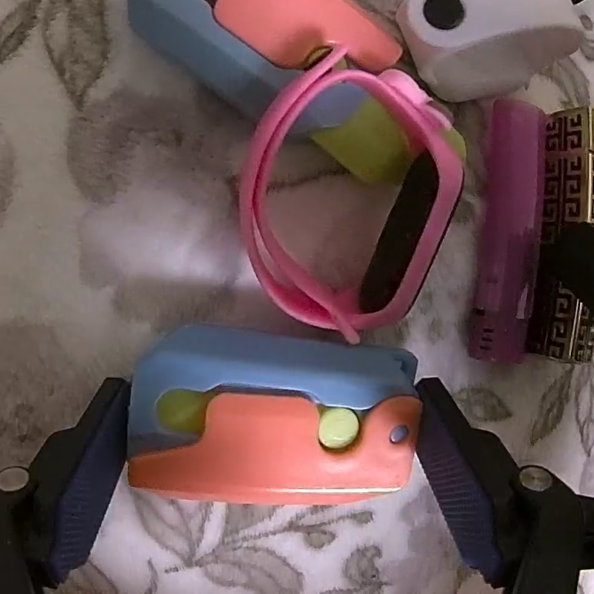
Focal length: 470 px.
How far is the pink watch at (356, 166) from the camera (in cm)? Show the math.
True size ≈ 6.0 cm
Edges: (291, 316), (398, 70)
Apparent size = √((398 − 291)² + (316 − 70)²) = 268 px
Depth = focal length × true size ÷ apparent size = 470 × 6.0 ÷ 268 = 10.5 cm
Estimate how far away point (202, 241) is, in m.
0.12
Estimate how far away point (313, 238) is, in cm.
12.4
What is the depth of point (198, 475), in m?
0.10
